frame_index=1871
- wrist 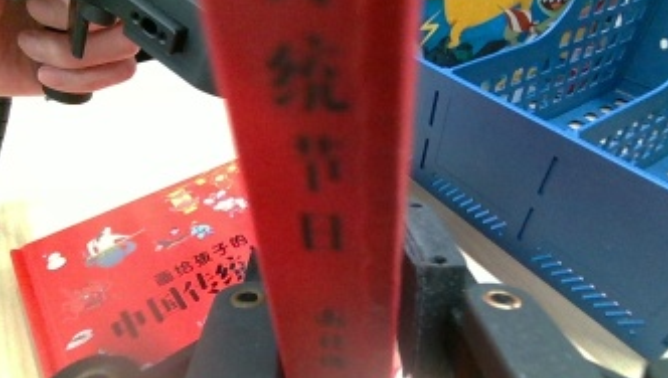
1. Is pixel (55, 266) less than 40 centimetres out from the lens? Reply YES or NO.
YES
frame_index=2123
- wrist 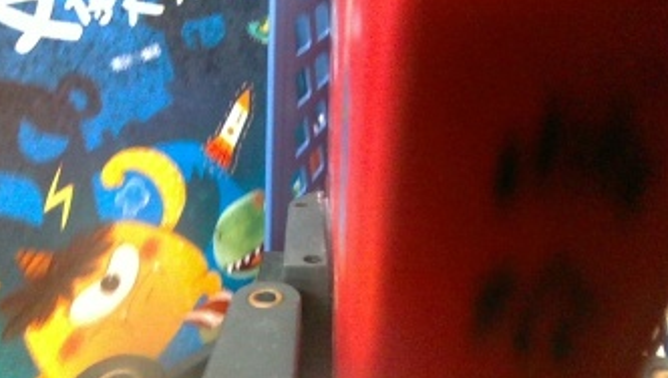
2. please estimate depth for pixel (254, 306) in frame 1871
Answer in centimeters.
In camera coordinates, pixel (254, 306) in frame 1871 has a depth of 7.2 centimetres.
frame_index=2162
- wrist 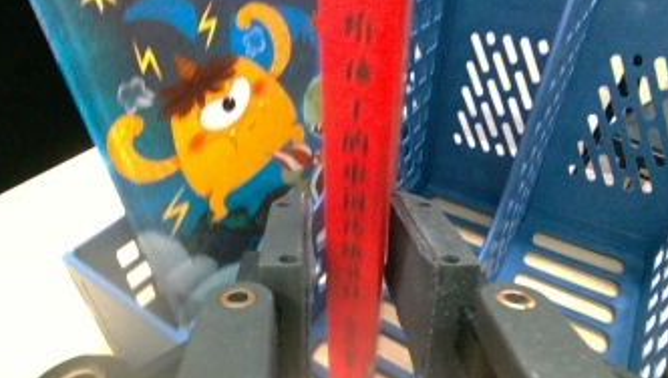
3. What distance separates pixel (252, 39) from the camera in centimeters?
The camera is separated from pixel (252, 39) by 23.8 centimetres.
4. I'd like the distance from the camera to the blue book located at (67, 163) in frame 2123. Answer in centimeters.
The blue book located at (67, 163) in frame 2123 has a depth from the camera of 15.6 centimetres.
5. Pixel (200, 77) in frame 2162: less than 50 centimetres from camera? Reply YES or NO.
YES
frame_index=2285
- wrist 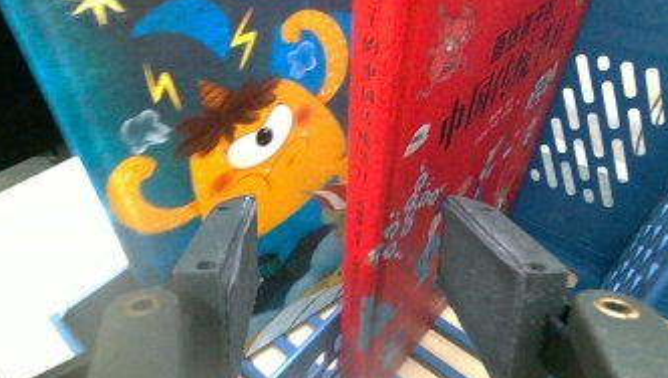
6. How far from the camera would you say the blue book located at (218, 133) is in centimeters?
The blue book located at (218, 133) sits 17.6 centimetres from the camera.
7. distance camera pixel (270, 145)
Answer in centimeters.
The distance between the lens and pixel (270, 145) is 19.5 centimetres.
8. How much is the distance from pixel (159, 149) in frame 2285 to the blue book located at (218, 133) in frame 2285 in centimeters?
Measured point to point, pixel (159, 149) in frame 2285 and the blue book located at (218, 133) in frame 2285 are 2.4 centimetres apart.
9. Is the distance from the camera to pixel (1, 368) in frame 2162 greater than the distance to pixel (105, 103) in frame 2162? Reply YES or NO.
YES
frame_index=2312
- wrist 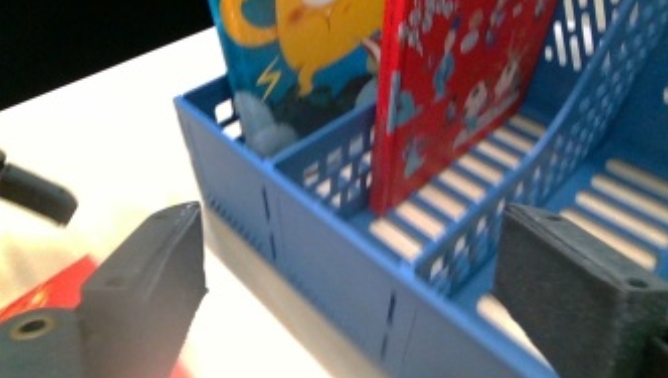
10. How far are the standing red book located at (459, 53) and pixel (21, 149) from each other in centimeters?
The segment joining the standing red book located at (459, 53) and pixel (21, 149) has a length of 35.4 centimetres.
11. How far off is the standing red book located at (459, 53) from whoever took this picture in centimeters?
From the viewpoint of this photo, the standing red book located at (459, 53) is 25.5 centimetres away.
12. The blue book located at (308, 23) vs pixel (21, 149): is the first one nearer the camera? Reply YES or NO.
YES
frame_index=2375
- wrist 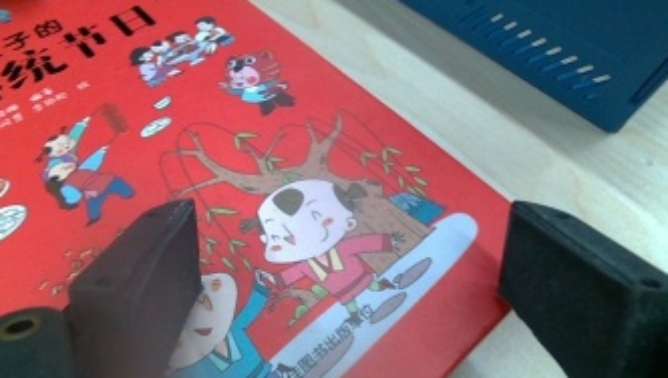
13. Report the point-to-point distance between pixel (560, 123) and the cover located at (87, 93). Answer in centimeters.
The distance of pixel (560, 123) from the cover located at (87, 93) is about 17.7 centimetres.
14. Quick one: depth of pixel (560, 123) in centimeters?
The camera is separated from pixel (560, 123) by 18.1 centimetres.
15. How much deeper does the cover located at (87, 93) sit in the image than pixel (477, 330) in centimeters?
Behind pixel (477, 330), at a greater camera distance, sits the cover located at (87, 93), by 4.7 centimetres.
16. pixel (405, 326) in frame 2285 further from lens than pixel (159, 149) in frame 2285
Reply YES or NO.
YES
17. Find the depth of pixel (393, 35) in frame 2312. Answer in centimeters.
The image puts pixel (393, 35) in frame 2312 at a depth of 20.8 centimetres.
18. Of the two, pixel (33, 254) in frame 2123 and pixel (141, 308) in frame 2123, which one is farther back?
Of pixel (33, 254) in frame 2123 and pixel (141, 308) in frame 2123, the one with the larger depth is pixel (141, 308) in frame 2123.
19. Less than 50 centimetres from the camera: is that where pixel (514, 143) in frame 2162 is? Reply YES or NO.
YES
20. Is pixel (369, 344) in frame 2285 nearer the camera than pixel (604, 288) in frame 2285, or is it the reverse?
Between pixel (369, 344) in frame 2285 and pixel (604, 288) in frame 2285, the one that comes first in depth is pixel (369, 344) in frame 2285.
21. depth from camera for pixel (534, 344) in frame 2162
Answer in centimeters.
The camera is separated from pixel (534, 344) in frame 2162 by 6.2 centimetres.
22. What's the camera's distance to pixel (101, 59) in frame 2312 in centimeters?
Looking through the camera, pixel (101, 59) in frame 2312 is about 96.4 centimetres away.
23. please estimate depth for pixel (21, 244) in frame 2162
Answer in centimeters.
From the lens, pixel (21, 244) in frame 2162 is about 33.1 centimetres away.
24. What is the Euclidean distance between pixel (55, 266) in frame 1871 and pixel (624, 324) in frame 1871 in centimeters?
The straight-line distance between pixel (55, 266) in frame 1871 and pixel (624, 324) in frame 1871 is 30.4 centimetres.
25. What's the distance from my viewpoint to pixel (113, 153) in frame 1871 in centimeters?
The distance between the lens and pixel (113, 153) in frame 1871 is 34.6 centimetres.
